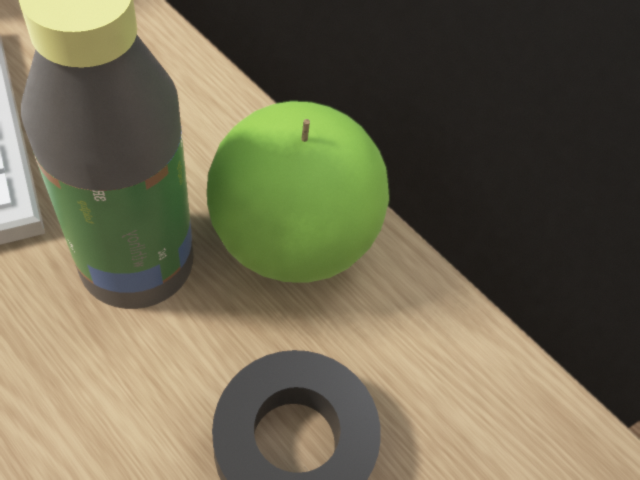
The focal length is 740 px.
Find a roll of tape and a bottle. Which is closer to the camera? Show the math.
Roll of tape: at (304, 388), depth ~ 28.1 cm
Bottle: at (109, 149), depth ~ 22.5 cm
Depths: 22.5 < 28.1
Answer: bottle
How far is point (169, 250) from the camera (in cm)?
28.7
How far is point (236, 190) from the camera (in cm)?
27.9
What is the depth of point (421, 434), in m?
0.29
